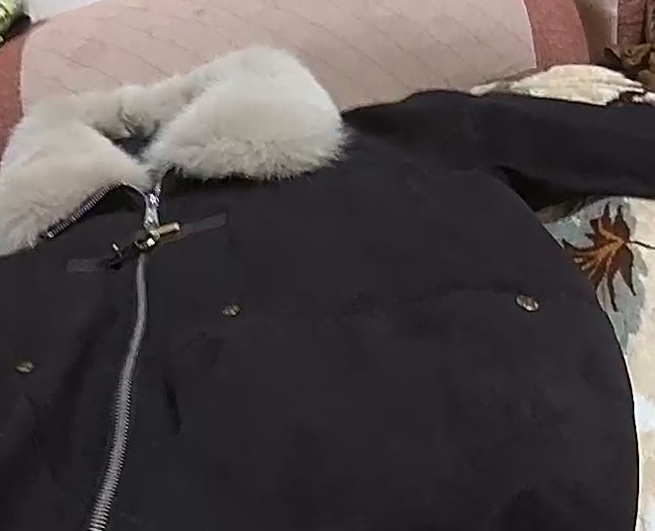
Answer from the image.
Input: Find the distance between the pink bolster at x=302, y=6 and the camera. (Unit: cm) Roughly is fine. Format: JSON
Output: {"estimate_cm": 68}
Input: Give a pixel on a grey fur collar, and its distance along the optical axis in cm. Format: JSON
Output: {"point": [164, 146], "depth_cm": 51}
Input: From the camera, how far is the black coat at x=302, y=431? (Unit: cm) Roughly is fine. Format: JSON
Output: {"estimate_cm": 17}
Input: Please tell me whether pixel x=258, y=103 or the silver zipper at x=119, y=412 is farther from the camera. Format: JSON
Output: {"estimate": "pixel x=258, y=103"}
